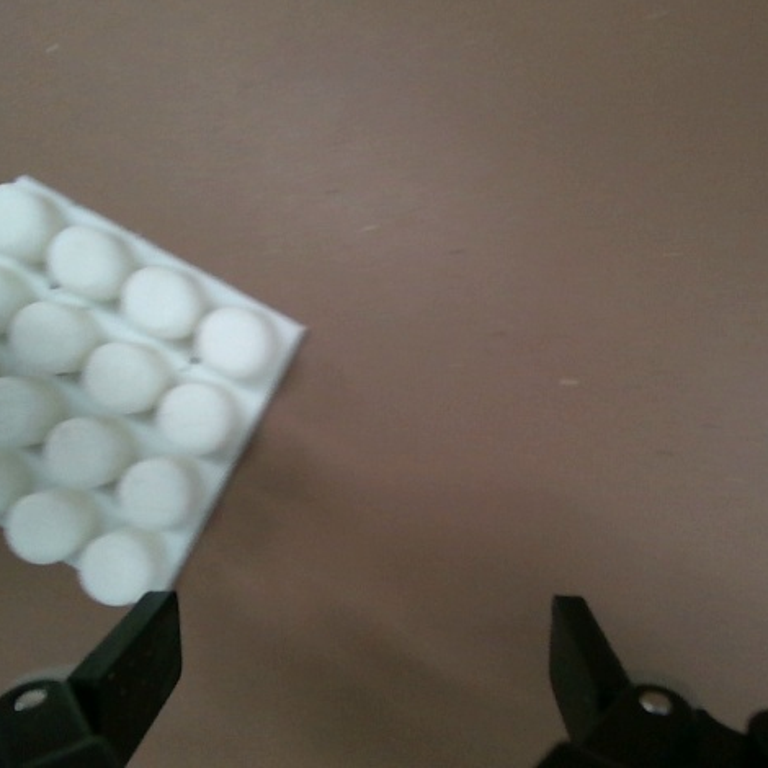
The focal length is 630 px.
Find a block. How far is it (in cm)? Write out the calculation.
Position in the image: (93, 383)
Opposite edges: (2, 527), (154, 245)
Size in pixels = √((154 − 2)² + (527 − 245)²) = 320 px
Real size ≈ 12.3 cm
Distance from the camera = focal length × real size ÷ size in pixels = 630 × 12.3 ÷ 320 = 24.2 cm
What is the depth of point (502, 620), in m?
0.249
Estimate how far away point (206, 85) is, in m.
0.252
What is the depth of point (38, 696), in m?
0.105
